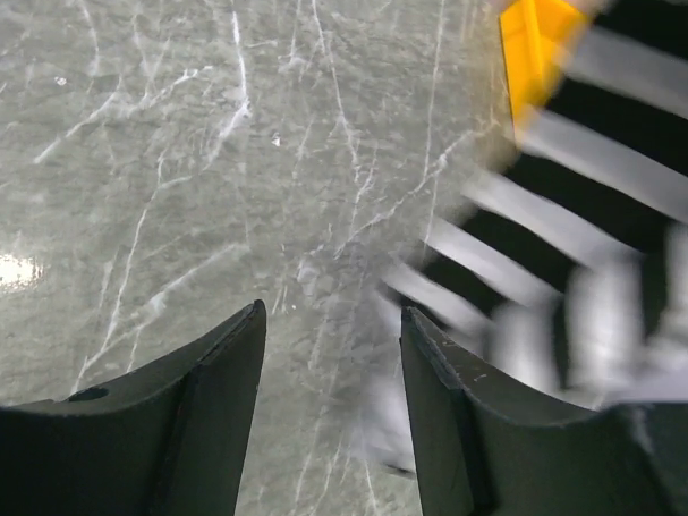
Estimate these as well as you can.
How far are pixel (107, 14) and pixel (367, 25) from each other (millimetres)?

284mm

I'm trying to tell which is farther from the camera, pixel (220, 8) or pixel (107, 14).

pixel (220, 8)

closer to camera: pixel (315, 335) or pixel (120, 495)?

pixel (120, 495)

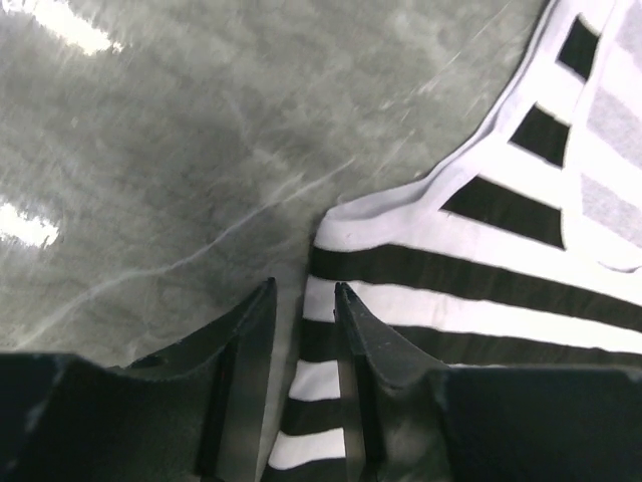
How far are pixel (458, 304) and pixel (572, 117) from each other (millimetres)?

108mm

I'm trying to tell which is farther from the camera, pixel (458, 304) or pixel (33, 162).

pixel (458, 304)

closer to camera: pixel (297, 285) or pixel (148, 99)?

pixel (148, 99)

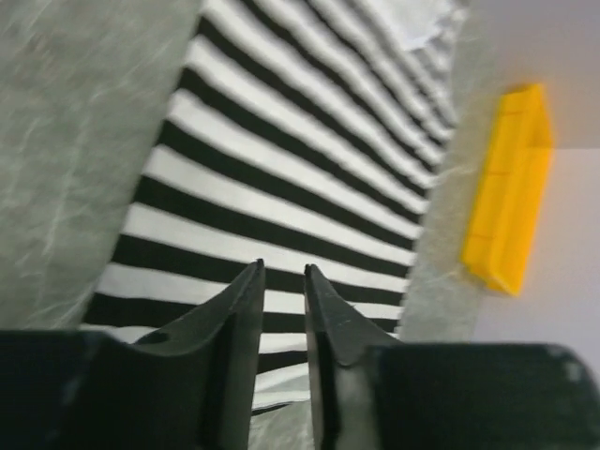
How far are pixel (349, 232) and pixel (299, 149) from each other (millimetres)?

119mm

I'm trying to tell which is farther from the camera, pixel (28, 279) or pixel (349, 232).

pixel (349, 232)

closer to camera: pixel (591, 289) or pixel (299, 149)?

pixel (299, 149)

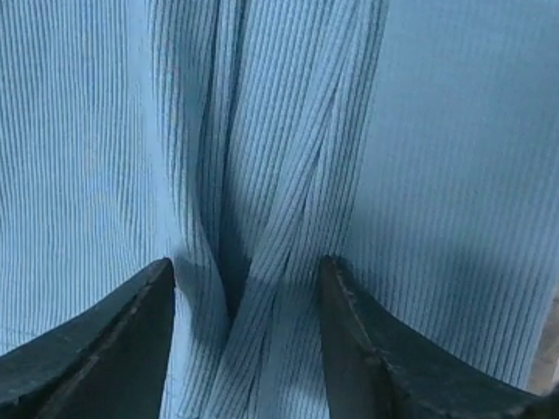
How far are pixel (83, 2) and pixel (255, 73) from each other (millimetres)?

51mm

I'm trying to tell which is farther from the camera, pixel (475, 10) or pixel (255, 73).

pixel (255, 73)

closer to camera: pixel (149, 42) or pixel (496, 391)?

pixel (496, 391)

